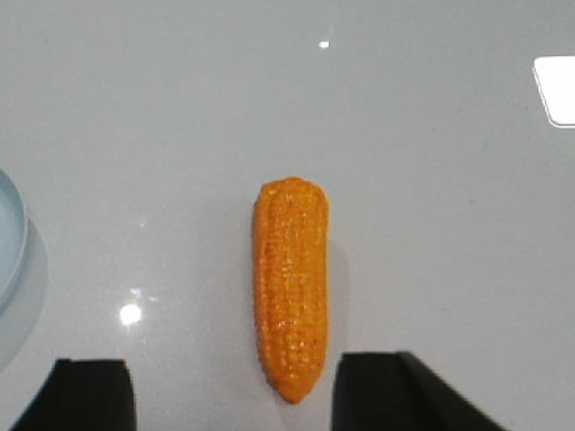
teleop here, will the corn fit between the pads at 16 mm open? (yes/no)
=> no
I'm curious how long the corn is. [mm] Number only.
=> 131
